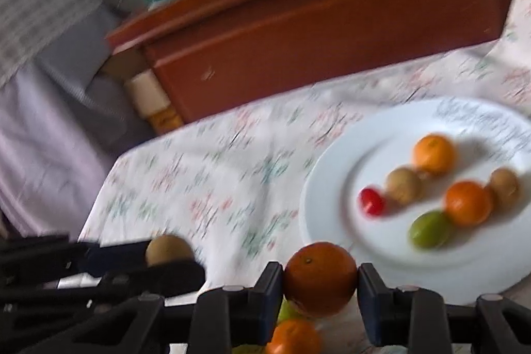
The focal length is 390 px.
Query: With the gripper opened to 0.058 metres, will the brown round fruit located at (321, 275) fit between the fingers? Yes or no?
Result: yes
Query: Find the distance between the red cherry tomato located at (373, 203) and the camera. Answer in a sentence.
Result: It's about 0.277 metres away.
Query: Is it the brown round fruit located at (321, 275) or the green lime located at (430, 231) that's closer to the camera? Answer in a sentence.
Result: The closer one is the brown round fruit.
